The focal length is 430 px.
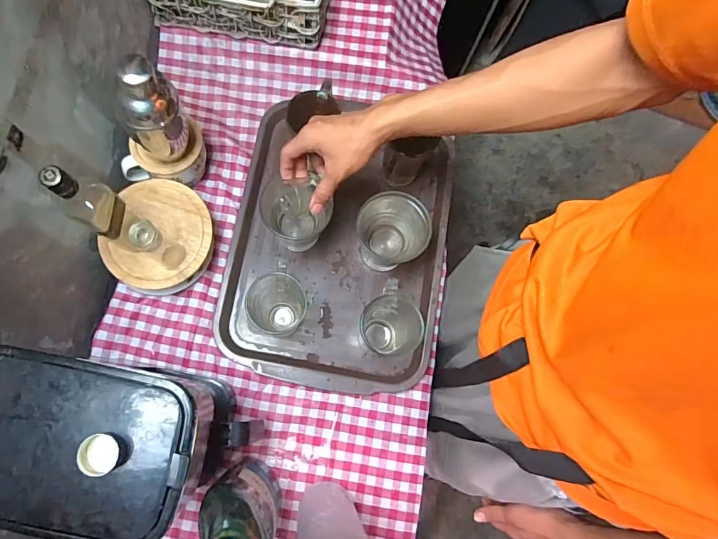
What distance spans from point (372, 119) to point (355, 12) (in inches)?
13.24

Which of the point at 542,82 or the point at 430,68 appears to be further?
the point at 430,68

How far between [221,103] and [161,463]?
0.548 metres

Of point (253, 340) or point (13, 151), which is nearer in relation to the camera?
point (13, 151)

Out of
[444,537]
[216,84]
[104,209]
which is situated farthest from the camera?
[444,537]

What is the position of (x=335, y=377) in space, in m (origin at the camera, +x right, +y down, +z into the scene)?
(-0.035, 0.147, 0.574)

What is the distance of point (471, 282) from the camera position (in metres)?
0.558

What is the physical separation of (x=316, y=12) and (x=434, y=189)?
0.978 ft

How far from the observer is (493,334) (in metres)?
0.457

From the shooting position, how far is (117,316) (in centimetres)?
56.2

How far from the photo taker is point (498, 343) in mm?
450

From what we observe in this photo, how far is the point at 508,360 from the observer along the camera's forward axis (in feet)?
1.445

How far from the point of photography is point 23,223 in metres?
0.425

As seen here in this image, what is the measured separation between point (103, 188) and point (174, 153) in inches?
5.01

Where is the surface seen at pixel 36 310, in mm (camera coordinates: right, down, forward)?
(-385, 49, 467)

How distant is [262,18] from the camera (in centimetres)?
62.0

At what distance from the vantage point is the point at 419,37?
758mm

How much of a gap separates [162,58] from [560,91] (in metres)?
0.564

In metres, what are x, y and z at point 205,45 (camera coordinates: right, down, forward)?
(-0.241, -0.344, 0.658)

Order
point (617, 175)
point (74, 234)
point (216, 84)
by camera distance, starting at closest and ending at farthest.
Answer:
point (74, 234) → point (216, 84) → point (617, 175)

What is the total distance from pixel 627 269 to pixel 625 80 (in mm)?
160

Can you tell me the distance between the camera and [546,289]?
0.415 m

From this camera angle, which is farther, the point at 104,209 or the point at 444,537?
the point at 444,537
